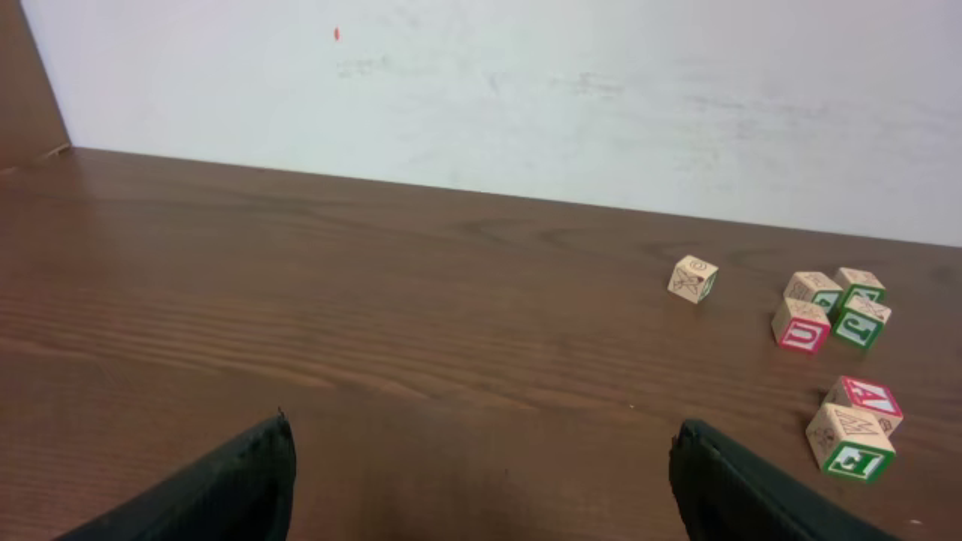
Lateral offset, tool tip to the red-faced block at <868, 397> in centimeters?
right 25.1

How far forward is the red-faced block at <868, 397>, measured from the fingertips along where the gripper points in centimeters? Just the number.
17.7

